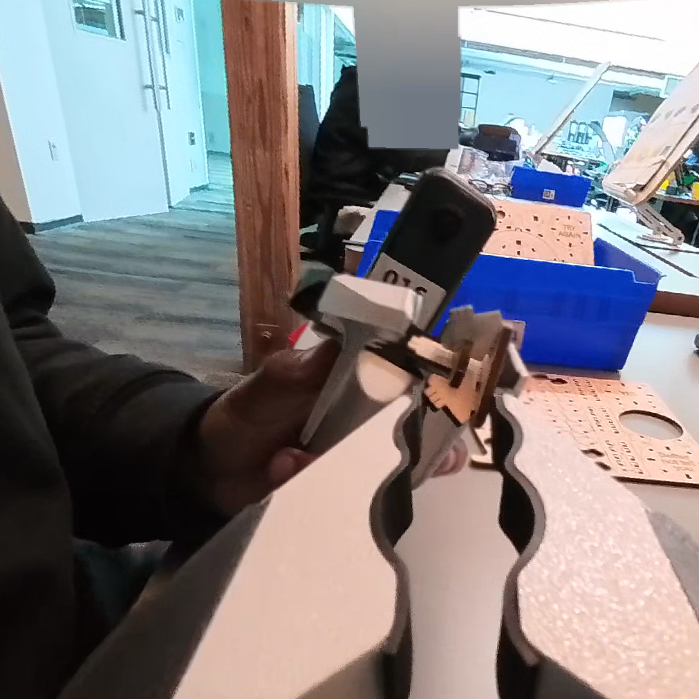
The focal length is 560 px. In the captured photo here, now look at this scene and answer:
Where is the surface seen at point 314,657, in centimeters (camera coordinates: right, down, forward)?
(-0.4, 3.9, 6.6)

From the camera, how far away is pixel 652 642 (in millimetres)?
59

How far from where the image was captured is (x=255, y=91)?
6.244ft

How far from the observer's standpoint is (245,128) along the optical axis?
6.374 feet

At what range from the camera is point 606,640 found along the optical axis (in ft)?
0.199

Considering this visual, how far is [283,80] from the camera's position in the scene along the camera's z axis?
1.882m

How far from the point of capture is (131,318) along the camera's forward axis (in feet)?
9.213

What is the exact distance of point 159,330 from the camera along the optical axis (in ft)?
8.797

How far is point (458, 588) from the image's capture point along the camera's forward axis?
0.826ft

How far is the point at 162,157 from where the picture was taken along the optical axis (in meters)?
5.354
